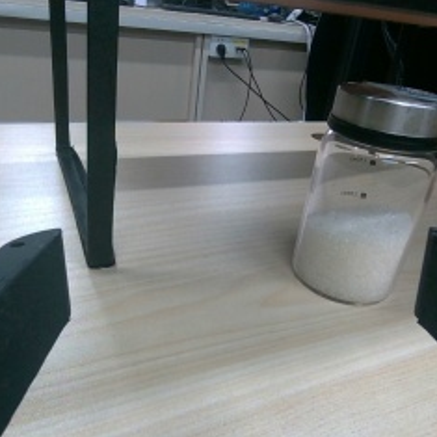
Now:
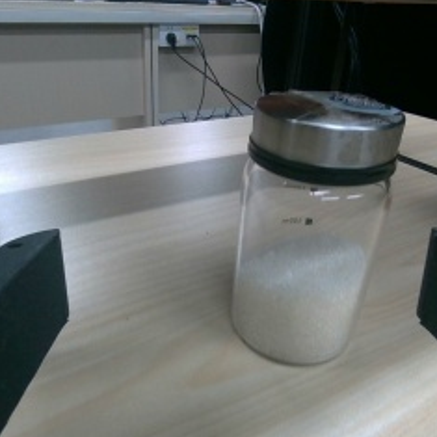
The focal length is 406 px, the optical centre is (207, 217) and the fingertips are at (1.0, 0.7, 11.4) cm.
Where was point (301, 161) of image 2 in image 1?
[372, 128]
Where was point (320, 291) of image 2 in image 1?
[375, 237]
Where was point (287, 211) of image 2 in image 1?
[353, 172]
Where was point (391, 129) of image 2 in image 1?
out of view
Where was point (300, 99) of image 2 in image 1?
[373, 87]
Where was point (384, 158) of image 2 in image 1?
out of view
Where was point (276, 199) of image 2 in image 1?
[345, 163]
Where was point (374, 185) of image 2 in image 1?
[429, 153]
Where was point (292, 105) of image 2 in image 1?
[368, 89]
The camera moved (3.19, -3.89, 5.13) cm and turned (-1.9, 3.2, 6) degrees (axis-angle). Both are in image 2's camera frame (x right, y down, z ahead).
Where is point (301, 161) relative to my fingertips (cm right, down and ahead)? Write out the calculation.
In image 1: (372, 128)
Lens distortion: small
With the camera's turn undone = (372, 128) rotated by (1.9, -3.2, -6) degrees = (337, 100)
Disparity in y = 100 - 161 = -61 px
Pixels from centre = 100 - 217 = -117 px
Depth = (focal length × move down - pixels from centre × move ahead) / disparity = (406 × (-3.89) - (-117) × 5.13) / (-61) = (-1579.34 - (-600.21)) / (-61) = -979.13 / (-61) = 16.1 cm
Right of the camera = (x - centre x) × depth / focal length = (301 - 207) × 16.1 / 406 = 3.7 cm
Down from the camera = (y - centre y) × depth / focal length = (161 - 217) × 16.1 / 406 = -2.2 cm
Offset = (right, down, depth) - fingertips = (3.7, -2.2, 16.1) - (1.0, 0.7, 11.4) = (2.7, -2.9, 4.7) cm
If I closed now, would that point be between the fingertips? no
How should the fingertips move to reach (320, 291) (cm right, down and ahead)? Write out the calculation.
In image 1: (375, 237)
Lens distortion: small
With the camera's turn undone = (375, 237) rotated by (1.9, -3.2, -6) degrees = (349, 207)
Disparity in y = 207 - 291 = -84 px
Pixels from centre = 207 - 217 = -10 px
Depth = (focal length × move down - pixels from centre × move ahead) / disparity = (406 × (-3.89) - (-10) × 5.13) / (-84) = (-1579.34 - (-51.3)) / (-84) = -1528.04 / (-84) = 18.2 cm
Right of the camera = (x - centre x) × depth / focal length = (320 - 207) × 18.2 / 406 = 5.1 cm
Down from the camera = (y - centre y) × depth / focal length = (291 - 217) × 18.2 / 406 = 3.3 cm
Offset = (right, down, depth) - fingertips = (5.1, 3.3, 18.2) - (1.0, 0.7, 11.4) = (4.1, 2.6, 6.8) cm
If I closed now, would that point be between the fingertips? no
